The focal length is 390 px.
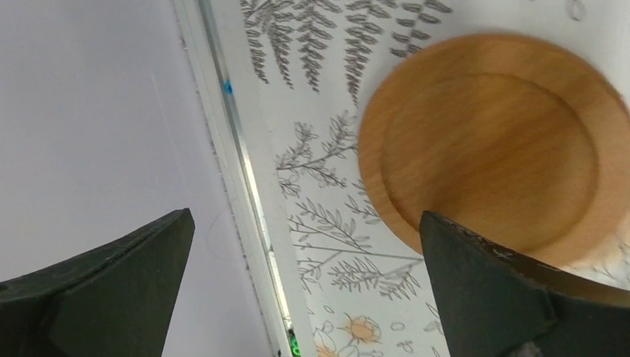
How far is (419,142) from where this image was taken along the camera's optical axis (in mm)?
142

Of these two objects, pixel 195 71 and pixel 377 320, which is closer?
pixel 377 320

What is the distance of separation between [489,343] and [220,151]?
7.79 inches

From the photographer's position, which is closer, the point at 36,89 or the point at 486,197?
the point at 486,197

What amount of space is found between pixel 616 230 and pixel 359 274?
0.348 feet

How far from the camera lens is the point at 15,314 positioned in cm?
6.1

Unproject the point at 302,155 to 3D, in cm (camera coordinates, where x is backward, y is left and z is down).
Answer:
(-17.9, 0.6, -1.1)

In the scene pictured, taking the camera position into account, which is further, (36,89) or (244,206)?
(244,206)

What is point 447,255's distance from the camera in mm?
121

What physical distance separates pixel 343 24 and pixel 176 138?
151 millimetres

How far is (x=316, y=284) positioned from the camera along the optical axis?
0.21 m

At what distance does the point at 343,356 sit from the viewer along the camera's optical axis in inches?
8.99

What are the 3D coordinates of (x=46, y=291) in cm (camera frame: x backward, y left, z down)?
(-7.2, 5.0, 2.1)

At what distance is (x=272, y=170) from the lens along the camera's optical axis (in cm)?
20.0

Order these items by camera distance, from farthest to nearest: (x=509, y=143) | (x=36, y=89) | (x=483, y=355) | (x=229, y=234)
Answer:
(x=229, y=234) > (x=36, y=89) > (x=509, y=143) > (x=483, y=355)

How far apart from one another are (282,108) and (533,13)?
10.1 centimetres

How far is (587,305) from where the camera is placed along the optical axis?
0.06 meters

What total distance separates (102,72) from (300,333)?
19.8 cm

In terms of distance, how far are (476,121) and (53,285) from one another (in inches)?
4.88

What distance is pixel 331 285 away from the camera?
208 mm

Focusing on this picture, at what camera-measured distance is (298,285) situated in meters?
0.23

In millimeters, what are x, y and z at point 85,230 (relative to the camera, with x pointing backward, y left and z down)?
(-204, 121, 28)

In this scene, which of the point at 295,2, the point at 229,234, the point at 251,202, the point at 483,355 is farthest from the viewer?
the point at 229,234
